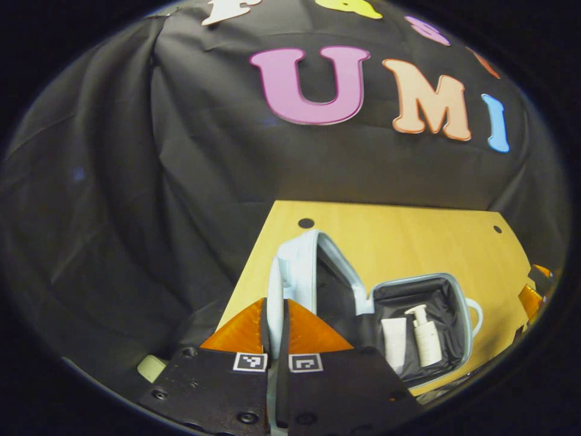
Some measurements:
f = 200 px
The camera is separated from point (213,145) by 57.5 cm.
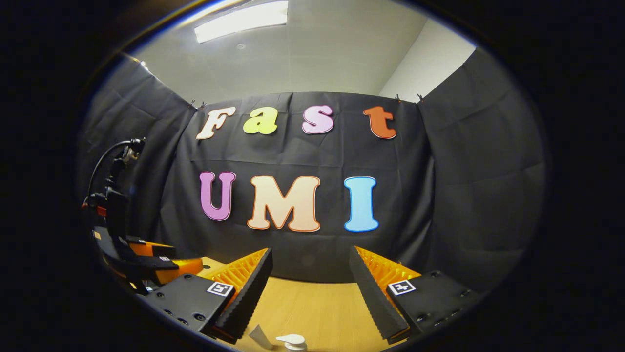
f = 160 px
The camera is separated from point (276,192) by 80.1 cm.
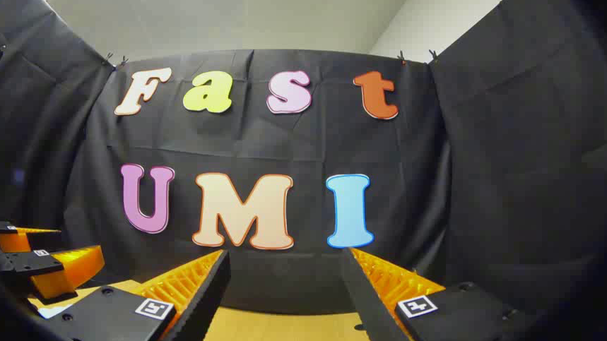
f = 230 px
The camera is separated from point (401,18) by 161.1 cm.
